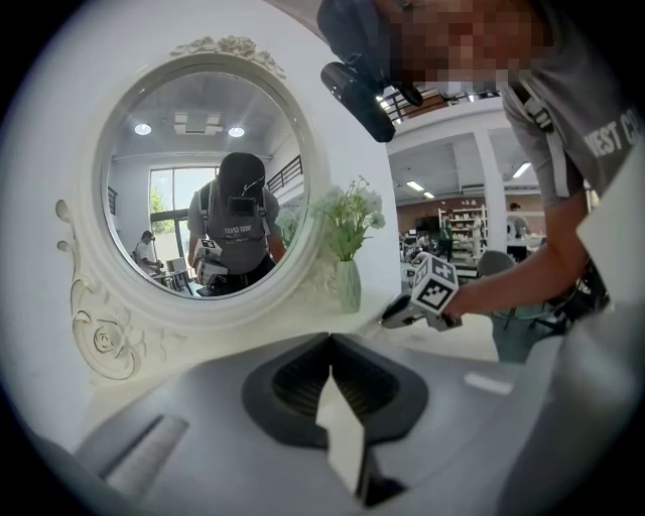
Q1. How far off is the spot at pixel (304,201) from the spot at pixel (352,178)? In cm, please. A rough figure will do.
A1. 25 cm

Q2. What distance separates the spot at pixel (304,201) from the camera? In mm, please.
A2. 353 mm

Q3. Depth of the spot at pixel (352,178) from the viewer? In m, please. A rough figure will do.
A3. 0.49 m

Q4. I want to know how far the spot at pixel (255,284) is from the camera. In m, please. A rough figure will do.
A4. 0.29 m

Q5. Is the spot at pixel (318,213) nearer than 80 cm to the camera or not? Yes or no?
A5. yes

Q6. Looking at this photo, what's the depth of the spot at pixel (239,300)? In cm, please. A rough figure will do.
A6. 26 cm

